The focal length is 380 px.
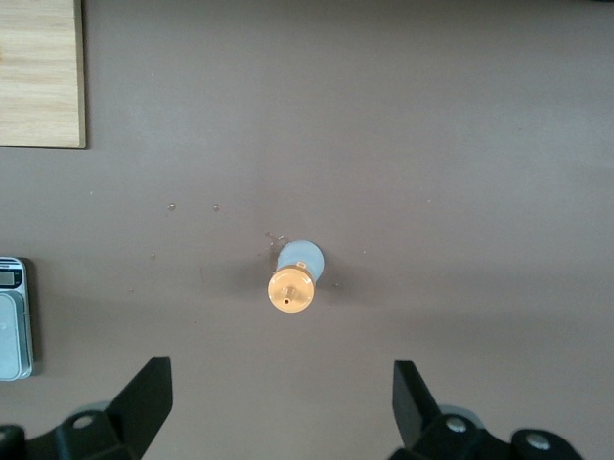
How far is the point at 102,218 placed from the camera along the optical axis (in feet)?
1.968

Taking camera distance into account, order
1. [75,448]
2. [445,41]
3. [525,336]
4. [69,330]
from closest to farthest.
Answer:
1. [75,448]
2. [445,41]
3. [525,336]
4. [69,330]

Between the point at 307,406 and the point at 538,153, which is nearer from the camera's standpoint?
the point at 538,153

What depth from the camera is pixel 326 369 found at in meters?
0.612

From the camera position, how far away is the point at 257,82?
1.839 feet

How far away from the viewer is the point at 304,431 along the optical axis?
628 millimetres

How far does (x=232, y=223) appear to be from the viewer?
23.20 inches

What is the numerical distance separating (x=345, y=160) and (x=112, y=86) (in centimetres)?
37.1

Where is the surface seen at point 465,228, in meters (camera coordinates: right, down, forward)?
(0.241, -0.003, 0.571)

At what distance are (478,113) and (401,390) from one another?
1.706 ft

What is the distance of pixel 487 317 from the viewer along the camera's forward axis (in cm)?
58.6

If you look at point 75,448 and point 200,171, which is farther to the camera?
point 200,171

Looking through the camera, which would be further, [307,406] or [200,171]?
[307,406]

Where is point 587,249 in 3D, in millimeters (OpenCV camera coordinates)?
(425, 30, 565)

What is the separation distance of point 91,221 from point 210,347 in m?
0.278

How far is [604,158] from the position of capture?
547 mm

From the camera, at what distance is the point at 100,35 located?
22.24 inches

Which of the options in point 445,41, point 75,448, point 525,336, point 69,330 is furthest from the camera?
point 69,330

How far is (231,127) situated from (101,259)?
29.9 cm

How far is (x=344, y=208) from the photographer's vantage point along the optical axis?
1.894 feet

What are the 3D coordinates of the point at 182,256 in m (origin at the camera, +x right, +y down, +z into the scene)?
(-0.197, 0.042, 0.601)

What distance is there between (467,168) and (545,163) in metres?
0.113
